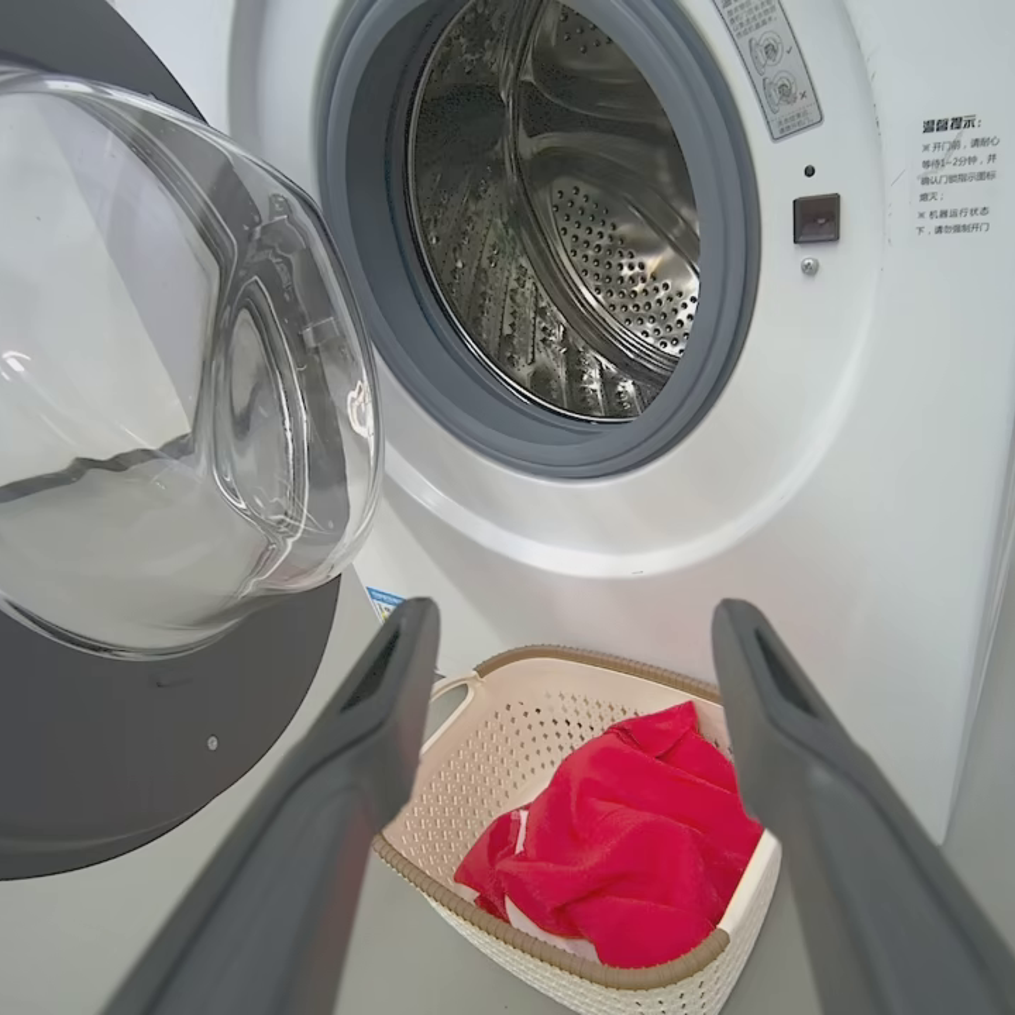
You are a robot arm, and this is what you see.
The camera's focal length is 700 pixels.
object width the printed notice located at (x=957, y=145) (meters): 0.032
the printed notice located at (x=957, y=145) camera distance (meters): 0.280
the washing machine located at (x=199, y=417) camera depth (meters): 0.319
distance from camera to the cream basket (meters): 0.643
